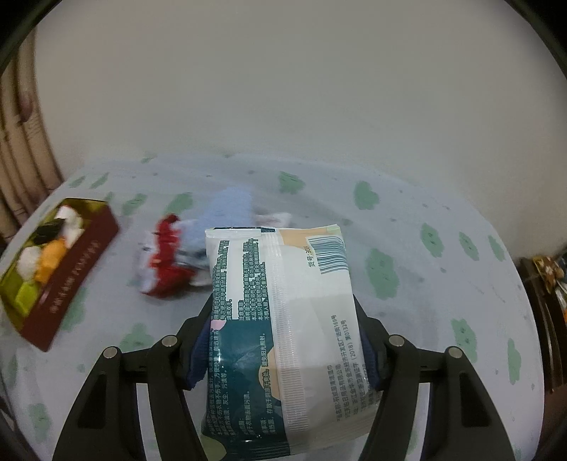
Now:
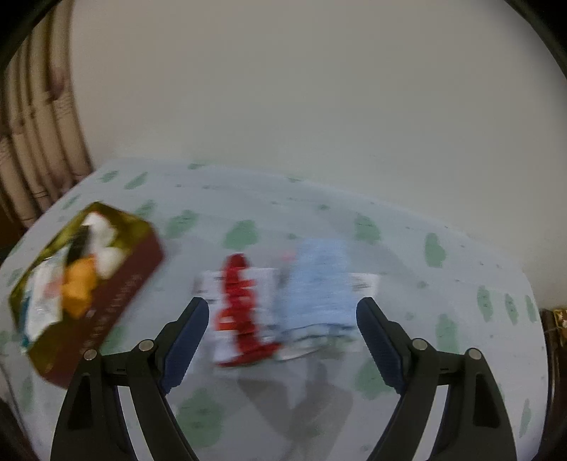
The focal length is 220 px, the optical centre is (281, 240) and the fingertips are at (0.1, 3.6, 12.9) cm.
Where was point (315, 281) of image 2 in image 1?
[218, 216]
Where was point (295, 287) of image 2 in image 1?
[202, 223]
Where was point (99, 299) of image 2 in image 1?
[66, 264]
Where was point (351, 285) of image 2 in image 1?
[252, 217]
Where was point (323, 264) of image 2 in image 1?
[228, 203]
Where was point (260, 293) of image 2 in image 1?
[183, 237]
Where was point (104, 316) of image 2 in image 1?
[70, 278]
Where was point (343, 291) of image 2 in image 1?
[239, 219]
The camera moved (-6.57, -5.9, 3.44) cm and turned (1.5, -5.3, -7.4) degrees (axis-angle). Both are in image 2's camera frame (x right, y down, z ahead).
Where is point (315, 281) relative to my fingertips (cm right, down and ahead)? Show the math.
In image 1: (218, 216)
Lens distortion: small
With the camera's turn undone = (218, 216) rotated by (-1.5, 5.3, 7.4) degrees = (243, 216)
Disparity in x = 243 − 315 = -72 px
Pixels from centre = 243 − 281 = -38 px
Depth = (focal length × move right − pixels from centre × move ahead) / disparity = (220 × (-6.57) − (-38) × 3.44) / (-72) = (-1445.4 − (-130.72)) / (-72) = -1314.68 / (-72) = 18.3 cm
Right of the camera = (x − centre x) × depth / focal length = (315 − 281) × 18.3 / 220 = 2.8 cm
Down from the camera = (y − centre y) × depth / focal length = (281 − 240) × 18.3 / 220 = 3.4 cm
From the fingertips = (right, down, depth) − fingertips = (2.8, 3.4, 18.3) − (0.1, 3.6, 12.9) = (2.7, -0.2, 5.4) cm
Between the fingers? no
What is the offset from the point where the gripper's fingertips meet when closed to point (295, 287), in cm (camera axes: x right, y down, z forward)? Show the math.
In image 1: (202, 223)
Lens distortion: small
With the camera's turn undone = (202, 223) rotated by (-1.5, 5.3, 7.4) degrees = (227, 221)
Disparity in x = 227 − 295 = -68 px
Pixels from centre = 227 − 281 = -54 px
Depth = (focal length × move right − pixels from centre × move ahead) / disparity = (220 × (-6.57) − (-54) × 3.44) / (-68) = (-1445.4 − (-185.76)) / (-68) = -1259.64 / (-68) = 18.5 cm
Right of the camera = (x − centre x) × depth / focal length = (295 − 281) × 18.5 / 220 = 1.2 cm
Down from the camera = (y − centre y) × depth / focal length = (287 − 240) × 18.5 / 220 = 4.0 cm
From the fingertips = (right, down, depth) − fingertips = (1.2, 4.0, 18.5) − (0.1, 3.6, 12.9) = (1.1, 0.4, 5.6) cm
Between the fingers? no
